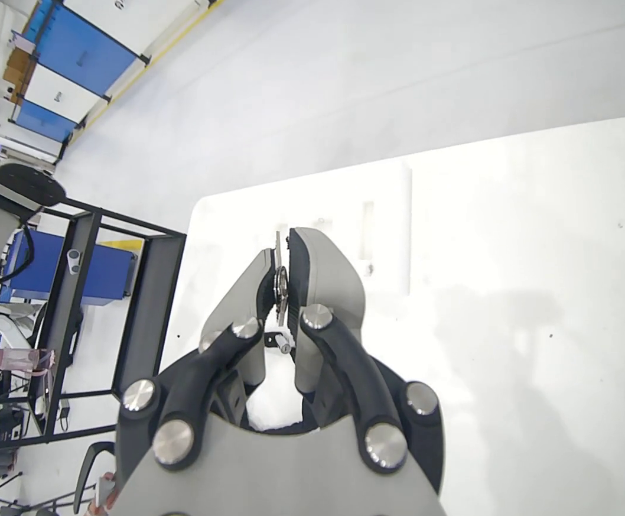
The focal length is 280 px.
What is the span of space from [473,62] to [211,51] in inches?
79.63

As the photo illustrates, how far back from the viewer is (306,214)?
1.696 ft

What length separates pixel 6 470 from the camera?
9.044 ft

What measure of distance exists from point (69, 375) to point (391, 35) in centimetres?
357.0

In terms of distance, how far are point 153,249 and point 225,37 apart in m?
1.85

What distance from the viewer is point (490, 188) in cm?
38.5

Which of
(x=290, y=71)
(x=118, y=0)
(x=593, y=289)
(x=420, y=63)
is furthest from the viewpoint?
(x=118, y=0)

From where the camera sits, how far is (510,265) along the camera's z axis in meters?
0.36

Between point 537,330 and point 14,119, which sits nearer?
point 537,330

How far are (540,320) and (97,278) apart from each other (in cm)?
225.9

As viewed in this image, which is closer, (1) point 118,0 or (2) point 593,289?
(2) point 593,289

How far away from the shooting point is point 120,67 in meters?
3.05

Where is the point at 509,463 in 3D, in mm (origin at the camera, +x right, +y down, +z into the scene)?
(225, 235, 319)

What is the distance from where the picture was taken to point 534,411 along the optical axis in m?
0.32

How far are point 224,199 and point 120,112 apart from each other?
363.0cm

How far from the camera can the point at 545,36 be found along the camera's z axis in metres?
0.88

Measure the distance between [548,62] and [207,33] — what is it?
2516 millimetres

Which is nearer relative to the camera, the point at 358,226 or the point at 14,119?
the point at 358,226

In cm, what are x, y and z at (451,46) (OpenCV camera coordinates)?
(54.0, -81.8, 105.2)

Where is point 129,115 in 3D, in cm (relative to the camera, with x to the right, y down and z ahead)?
(-208.9, -161.9, 293.1)

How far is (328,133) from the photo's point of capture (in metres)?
1.27

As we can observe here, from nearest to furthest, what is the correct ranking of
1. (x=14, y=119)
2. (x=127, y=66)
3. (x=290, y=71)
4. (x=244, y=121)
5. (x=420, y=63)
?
(x=420, y=63) < (x=290, y=71) < (x=244, y=121) < (x=127, y=66) < (x=14, y=119)

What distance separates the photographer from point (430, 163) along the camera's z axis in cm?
43.4
